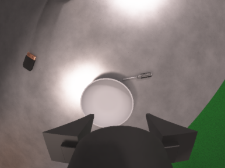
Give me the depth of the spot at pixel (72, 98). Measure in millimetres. 369 mm
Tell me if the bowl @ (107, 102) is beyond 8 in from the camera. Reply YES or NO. YES
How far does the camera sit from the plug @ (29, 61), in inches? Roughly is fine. 13 in
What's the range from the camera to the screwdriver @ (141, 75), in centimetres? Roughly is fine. 34 cm
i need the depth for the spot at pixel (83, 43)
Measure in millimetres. 336 mm
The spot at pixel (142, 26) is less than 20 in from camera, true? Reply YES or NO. YES
